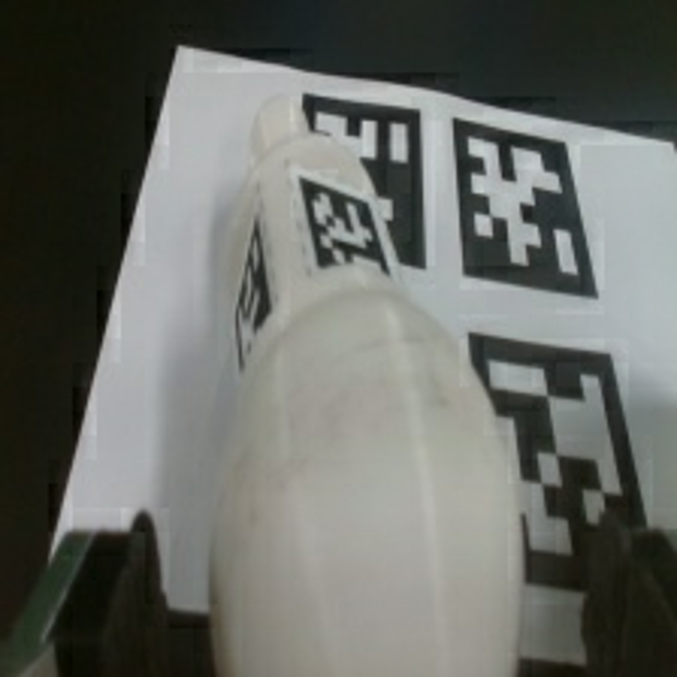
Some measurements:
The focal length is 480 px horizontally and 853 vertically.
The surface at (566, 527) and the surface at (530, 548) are 1.2 cm apart.
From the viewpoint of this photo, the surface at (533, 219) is 18.2 cm away.
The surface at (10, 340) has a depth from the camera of 14.2 cm.
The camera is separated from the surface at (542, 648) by 12.3 cm.
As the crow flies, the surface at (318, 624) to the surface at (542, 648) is 8.0 cm.
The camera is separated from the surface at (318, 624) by 6.9 cm.
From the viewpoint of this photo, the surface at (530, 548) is 13.3 cm away.
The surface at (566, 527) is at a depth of 13.6 cm.
